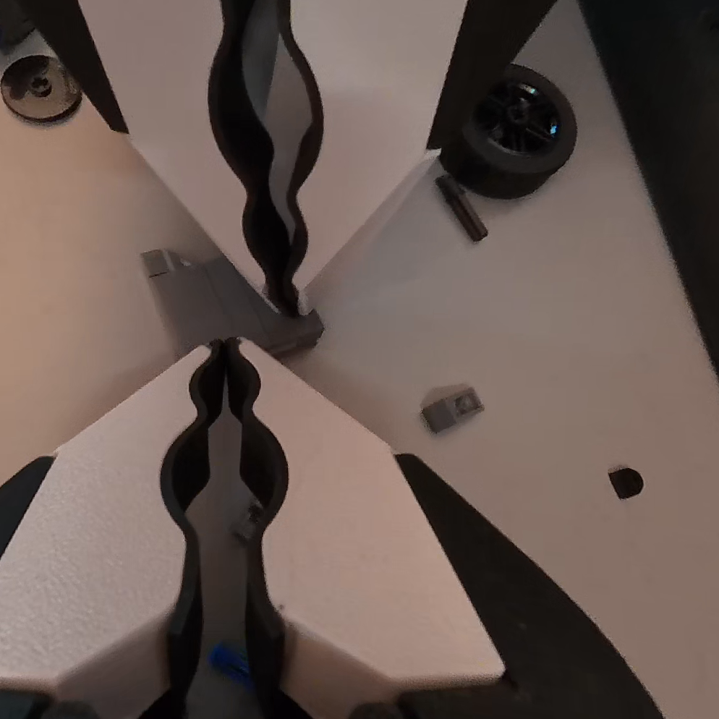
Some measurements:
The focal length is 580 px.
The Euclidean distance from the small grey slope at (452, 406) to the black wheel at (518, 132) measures 9.3 cm.
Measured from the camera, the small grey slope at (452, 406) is 17.4 cm away.
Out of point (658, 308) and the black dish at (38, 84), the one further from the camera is point (658, 308).
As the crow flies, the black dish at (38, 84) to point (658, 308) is 21.1 cm.
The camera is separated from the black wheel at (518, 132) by 20.7 cm.
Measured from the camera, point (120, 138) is 17.5 cm away.
